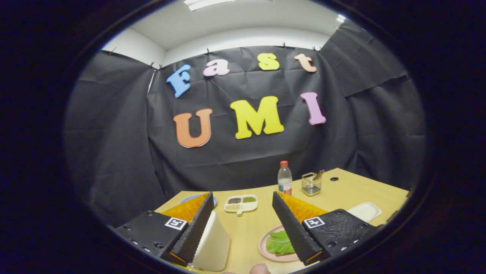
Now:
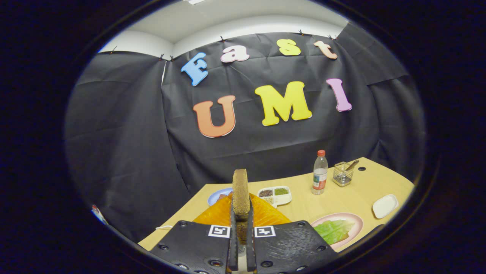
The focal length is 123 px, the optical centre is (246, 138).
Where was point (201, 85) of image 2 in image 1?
[183, 97]
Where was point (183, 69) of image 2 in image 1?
[168, 80]
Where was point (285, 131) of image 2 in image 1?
[257, 144]
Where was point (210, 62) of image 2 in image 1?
[193, 74]
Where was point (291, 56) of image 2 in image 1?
[269, 71]
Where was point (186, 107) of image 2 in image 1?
[167, 117]
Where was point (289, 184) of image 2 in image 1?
[258, 193]
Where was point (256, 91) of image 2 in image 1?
[231, 105]
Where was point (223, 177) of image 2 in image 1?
[198, 186]
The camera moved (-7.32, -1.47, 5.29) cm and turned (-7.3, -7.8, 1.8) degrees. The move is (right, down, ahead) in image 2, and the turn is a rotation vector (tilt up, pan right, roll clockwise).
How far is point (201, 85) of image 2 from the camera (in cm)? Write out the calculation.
Same point in image 1: (183, 97)
Lens distortion: too large to triangulate
Depth by eye ≈ 81.8 cm
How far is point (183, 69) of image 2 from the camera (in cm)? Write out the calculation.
Same point in image 1: (168, 80)
Lens distortion: too large to triangulate
Depth by eye ≈ 79.2 cm
